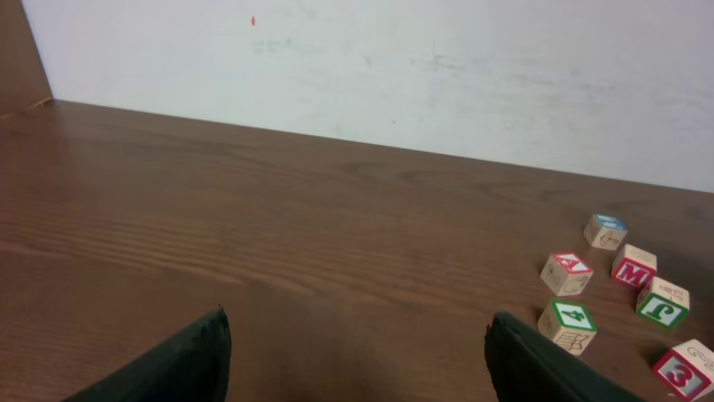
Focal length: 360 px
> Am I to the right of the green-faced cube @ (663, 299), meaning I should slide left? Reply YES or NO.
NO.
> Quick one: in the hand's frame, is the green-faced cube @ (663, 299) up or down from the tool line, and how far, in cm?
Move 15.3 cm down.
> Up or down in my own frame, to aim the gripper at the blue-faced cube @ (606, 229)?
You'd move down.
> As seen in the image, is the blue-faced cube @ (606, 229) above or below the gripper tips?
In the image, the blue-faced cube @ (606, 229) is above the gripper tips.
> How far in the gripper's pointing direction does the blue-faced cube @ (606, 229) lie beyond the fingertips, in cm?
Approximately 29.2 cm.
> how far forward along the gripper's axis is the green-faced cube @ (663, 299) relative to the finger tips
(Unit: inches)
7.3 in from the fingertips.
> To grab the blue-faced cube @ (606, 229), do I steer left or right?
For the blue-faced cube @ (606, 229), it's right.
